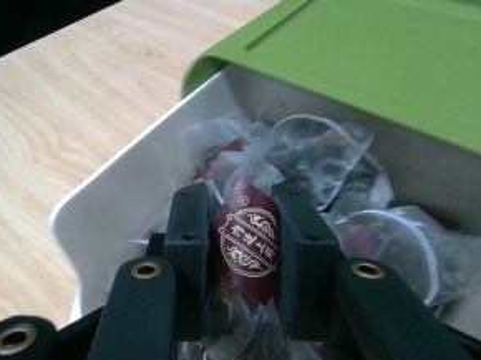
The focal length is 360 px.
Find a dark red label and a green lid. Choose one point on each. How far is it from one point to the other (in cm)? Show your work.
Dark red label: pixel (246, 226), depth ≈ 8.7 cm
Green lid: pixel (438, 63), depth ≈ 15.1 cm
Gap in the image plane ≈ 11.0 cm
Depth gap = 15.1 - 8.7 = 6.4 cm
Total distance = √(gap in the image plane² + depth gap²) = √(11.0² + 6.4²) = 12.7 cm
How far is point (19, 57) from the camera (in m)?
0.427
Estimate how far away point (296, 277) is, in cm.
7.6
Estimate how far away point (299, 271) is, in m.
0.076
